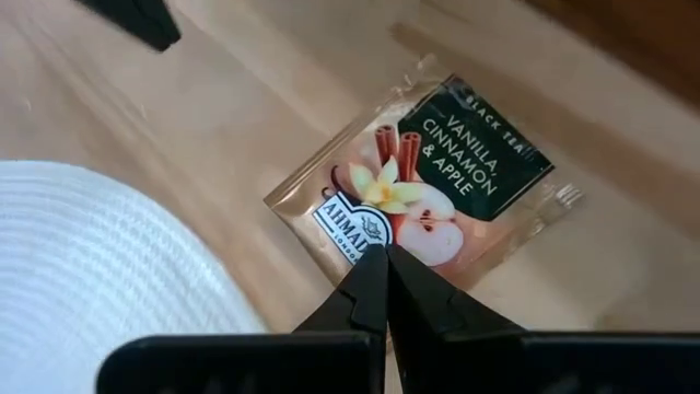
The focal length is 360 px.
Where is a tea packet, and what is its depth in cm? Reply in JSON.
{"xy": [431, 181], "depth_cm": 9.6}
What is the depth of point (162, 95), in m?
0.118
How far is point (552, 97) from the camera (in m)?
0.093
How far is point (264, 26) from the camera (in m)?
0.114
